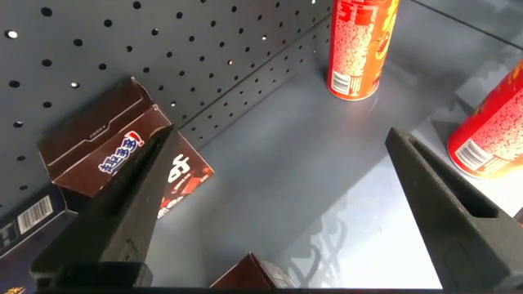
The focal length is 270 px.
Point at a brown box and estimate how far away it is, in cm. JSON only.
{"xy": [255, 274], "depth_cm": 13.2}
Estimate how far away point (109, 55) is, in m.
0.207
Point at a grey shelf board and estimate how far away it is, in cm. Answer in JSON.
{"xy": [300, 202], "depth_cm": 29.8}
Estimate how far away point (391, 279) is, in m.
0.250
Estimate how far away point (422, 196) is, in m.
0.095
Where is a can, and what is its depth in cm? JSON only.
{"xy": [364, 17], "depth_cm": 23.8}
